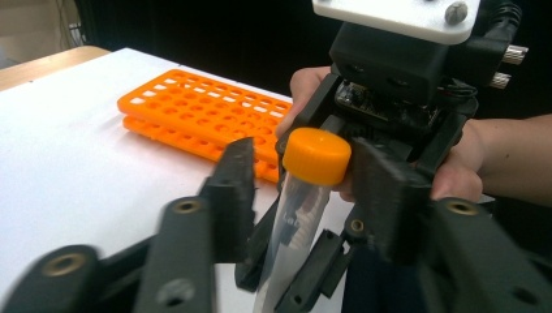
What's the length of the vector from pixel (64, 222) to the orange rack seen at (195, 108) in millimeters? Number only. 178
the depth at pixel (365, 239) in millimeters? Number only. 121
Estimate how far from the lens the orange rack seen at (195, 108) is. I need it in millimeters. Number only. 350
In this picture, how far from the camera is the orange cap seen at (317, 155) in millimeters? Number only. 90
